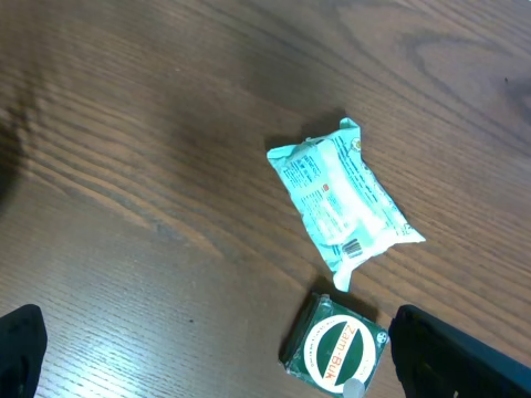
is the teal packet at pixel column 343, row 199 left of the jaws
No.
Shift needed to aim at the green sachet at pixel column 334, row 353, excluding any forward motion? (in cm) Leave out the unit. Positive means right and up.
[9.0, -14.8]
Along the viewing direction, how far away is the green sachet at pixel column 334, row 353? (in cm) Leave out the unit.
26.7
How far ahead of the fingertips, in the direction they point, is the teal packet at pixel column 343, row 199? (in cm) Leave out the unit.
17.8
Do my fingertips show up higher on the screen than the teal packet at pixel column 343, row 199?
No.
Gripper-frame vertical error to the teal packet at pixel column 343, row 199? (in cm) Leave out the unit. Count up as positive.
-4.9
